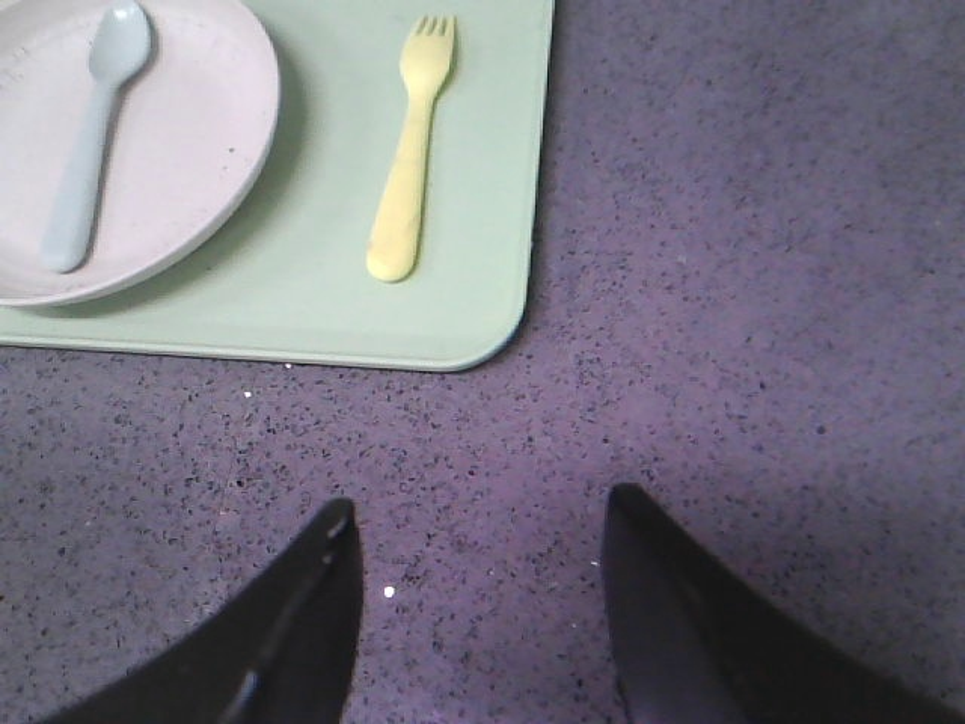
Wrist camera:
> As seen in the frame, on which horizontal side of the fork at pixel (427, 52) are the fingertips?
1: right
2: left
1
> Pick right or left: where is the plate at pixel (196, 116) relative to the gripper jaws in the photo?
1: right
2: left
2
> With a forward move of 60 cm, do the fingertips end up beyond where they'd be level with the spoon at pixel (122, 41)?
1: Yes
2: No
1
